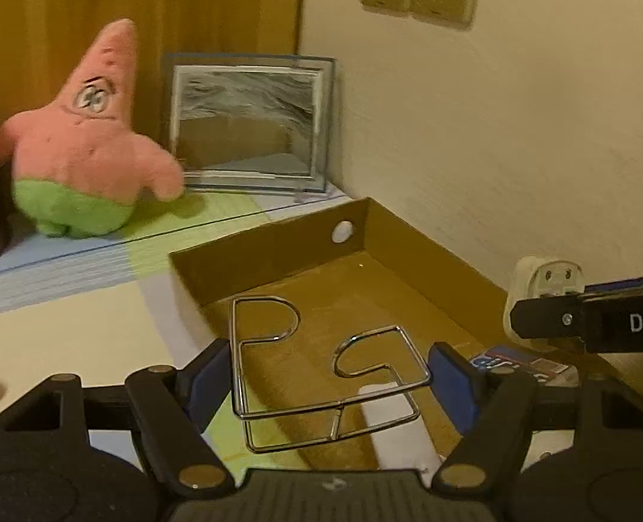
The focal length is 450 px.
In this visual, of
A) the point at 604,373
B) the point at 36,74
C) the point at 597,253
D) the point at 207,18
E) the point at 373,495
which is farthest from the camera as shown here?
the point at 207,18

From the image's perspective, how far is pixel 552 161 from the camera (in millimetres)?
329

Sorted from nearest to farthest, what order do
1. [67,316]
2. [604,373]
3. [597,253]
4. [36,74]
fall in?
[604,373] → [597,253] → [67,316] → [36,74]

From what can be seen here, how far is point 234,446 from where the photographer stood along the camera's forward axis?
0.282m

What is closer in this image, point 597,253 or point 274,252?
point 597,253

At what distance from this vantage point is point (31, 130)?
396mm

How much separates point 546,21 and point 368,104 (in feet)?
0.841

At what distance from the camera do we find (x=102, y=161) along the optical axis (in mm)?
412

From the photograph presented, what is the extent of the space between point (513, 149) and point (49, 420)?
386 millimetres

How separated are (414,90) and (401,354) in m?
0.271

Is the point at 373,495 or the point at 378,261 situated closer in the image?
the point at 373,495

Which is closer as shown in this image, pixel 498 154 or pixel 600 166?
pixel 600 166

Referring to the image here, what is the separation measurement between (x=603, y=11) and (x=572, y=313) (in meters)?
0.249

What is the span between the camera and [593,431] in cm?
6.6

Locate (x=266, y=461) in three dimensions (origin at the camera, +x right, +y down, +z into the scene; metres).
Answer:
(-0.037, 0.134, 0.275)

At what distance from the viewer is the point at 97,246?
0.451 metres

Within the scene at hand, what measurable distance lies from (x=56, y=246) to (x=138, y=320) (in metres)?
0.171

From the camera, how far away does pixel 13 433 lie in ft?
0.206

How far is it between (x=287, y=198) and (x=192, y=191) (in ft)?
0.406

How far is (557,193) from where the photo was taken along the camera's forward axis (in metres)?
0.333

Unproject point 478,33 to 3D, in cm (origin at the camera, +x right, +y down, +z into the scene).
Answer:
(14.2, -20.6, 35.0)

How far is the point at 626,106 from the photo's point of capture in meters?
0.257

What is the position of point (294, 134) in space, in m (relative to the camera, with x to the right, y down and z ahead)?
(-0.034, -0.157, 0.541)
